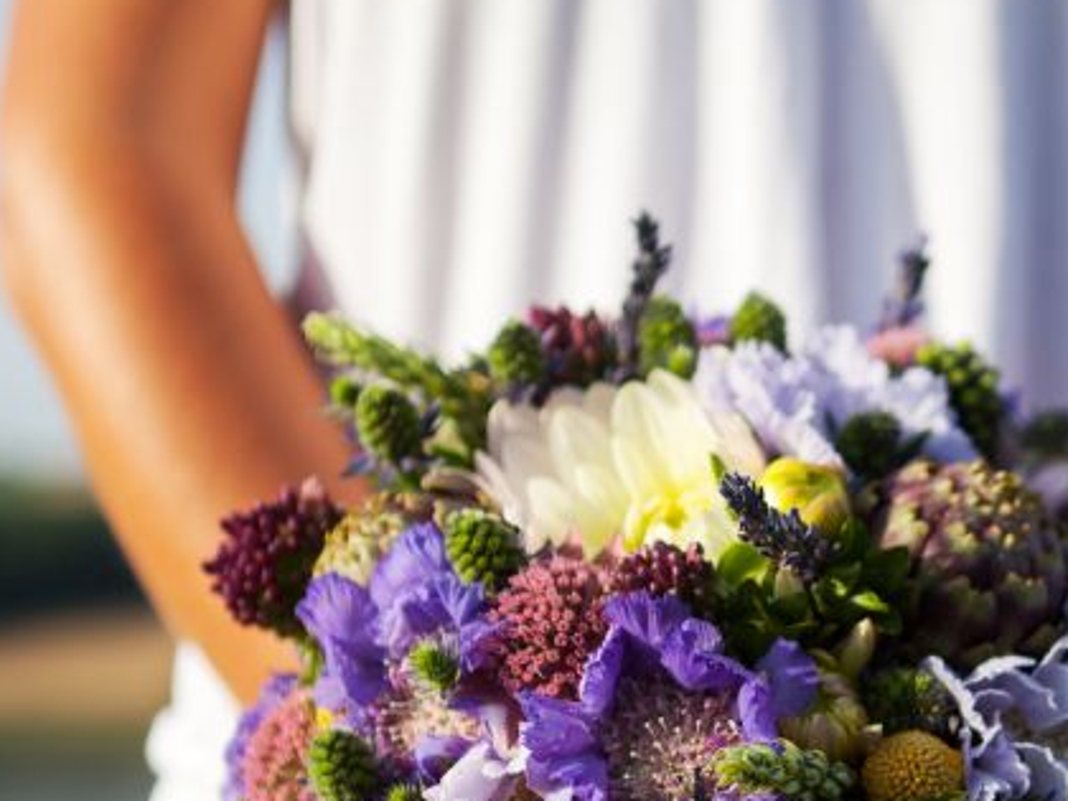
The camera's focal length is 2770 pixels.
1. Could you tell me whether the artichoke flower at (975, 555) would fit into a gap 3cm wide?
no
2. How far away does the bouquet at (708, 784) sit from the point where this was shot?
62.9cm
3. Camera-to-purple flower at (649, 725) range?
63.4cm
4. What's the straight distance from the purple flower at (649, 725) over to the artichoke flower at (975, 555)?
8.9cm
